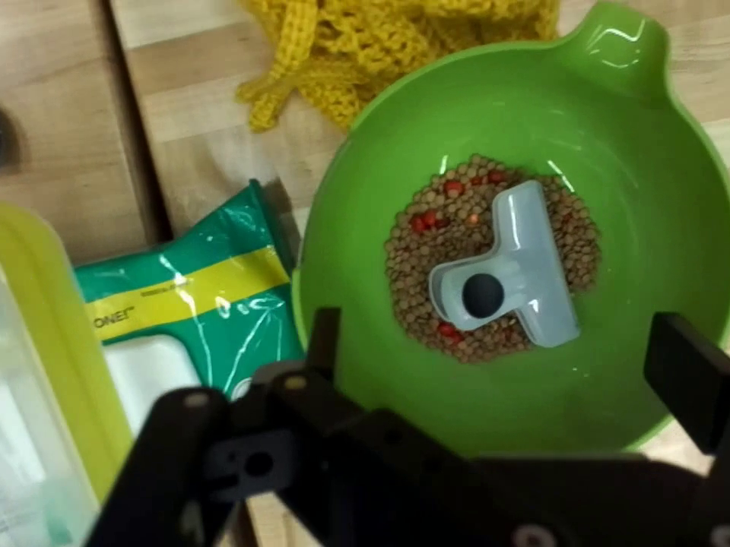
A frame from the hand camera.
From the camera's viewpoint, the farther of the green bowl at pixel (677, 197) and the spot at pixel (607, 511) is the green bowl at pixel (677, 197).
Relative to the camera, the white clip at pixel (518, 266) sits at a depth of 27.8 cm.
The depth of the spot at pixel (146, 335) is 29.7 cm.
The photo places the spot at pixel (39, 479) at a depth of 32.1 cm.
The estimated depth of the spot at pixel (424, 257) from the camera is 30.7 cm.
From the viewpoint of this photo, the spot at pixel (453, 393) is 30.3 cm away.
